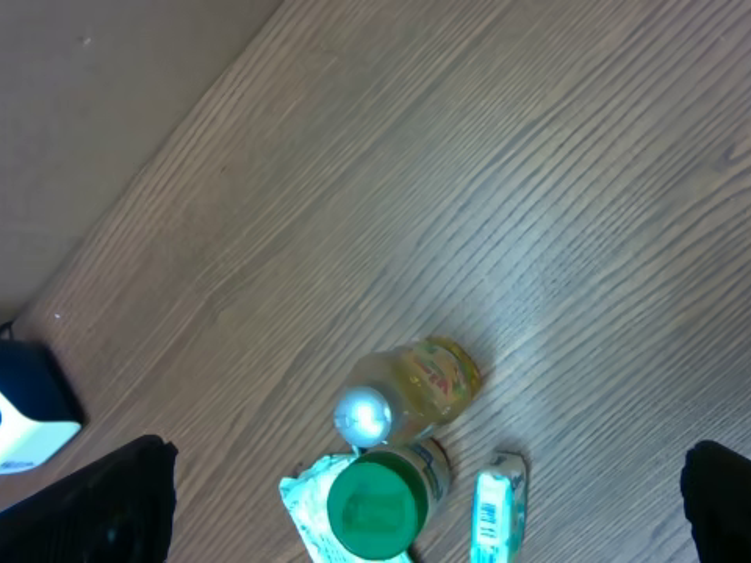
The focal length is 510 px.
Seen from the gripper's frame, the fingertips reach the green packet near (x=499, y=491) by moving 0.039 metres right, 0.203 metres down and 0.182 metres forward.
